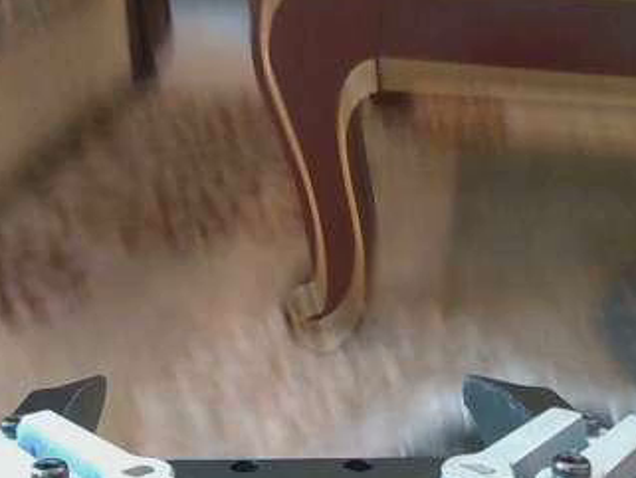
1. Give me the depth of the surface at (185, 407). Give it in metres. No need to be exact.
0.75m.
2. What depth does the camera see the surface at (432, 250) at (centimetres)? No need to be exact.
102cm.
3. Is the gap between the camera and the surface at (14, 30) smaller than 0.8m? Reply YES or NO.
NO.
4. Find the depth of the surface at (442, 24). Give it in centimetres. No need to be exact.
66cm.
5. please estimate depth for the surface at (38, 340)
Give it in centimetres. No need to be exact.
82cm.
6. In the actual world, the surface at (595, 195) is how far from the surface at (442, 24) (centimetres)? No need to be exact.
60cm.
